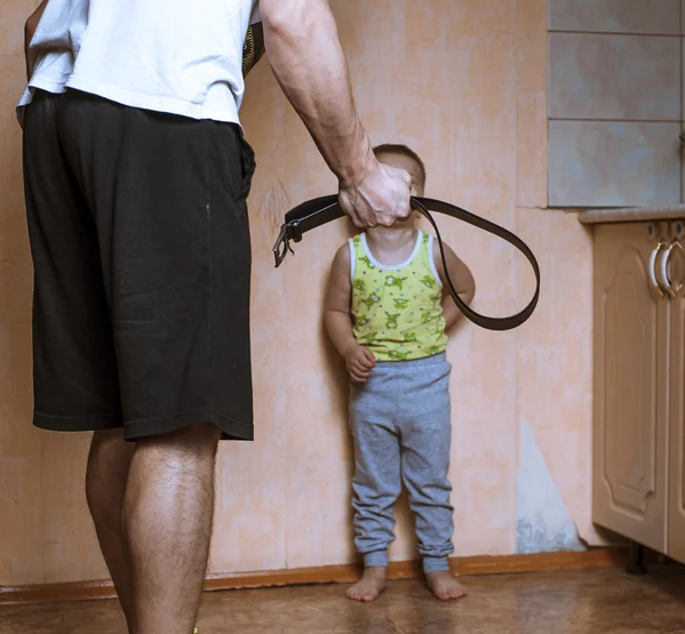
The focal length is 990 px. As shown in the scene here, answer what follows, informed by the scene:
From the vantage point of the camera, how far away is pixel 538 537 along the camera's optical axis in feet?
8.01

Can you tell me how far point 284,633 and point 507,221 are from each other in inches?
42.3

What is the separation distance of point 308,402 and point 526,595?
2.16 feet

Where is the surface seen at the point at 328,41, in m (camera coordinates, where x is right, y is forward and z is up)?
(-0.02, 1.20, 0.33)

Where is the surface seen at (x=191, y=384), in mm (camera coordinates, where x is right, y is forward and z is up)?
(-171, 1123, -76)

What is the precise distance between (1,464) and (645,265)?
1493 mm

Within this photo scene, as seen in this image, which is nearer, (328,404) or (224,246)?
(224,246)

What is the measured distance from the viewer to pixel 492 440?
2405 mm

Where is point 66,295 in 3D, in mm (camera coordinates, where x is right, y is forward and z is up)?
(-347, 1251, 27)

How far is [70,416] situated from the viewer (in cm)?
129

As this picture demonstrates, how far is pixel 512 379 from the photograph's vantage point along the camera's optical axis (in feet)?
7.90

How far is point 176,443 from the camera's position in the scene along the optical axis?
1.15m

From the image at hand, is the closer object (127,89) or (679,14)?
(127,89)

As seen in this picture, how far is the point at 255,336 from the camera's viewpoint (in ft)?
7.52

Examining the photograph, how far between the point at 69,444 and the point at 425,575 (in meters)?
0.86

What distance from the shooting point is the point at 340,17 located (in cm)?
228

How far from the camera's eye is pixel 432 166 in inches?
92.0

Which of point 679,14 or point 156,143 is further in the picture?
point 679,14

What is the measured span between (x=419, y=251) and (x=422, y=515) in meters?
0.60

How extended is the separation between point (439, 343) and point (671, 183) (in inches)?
28.4

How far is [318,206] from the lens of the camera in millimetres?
1454
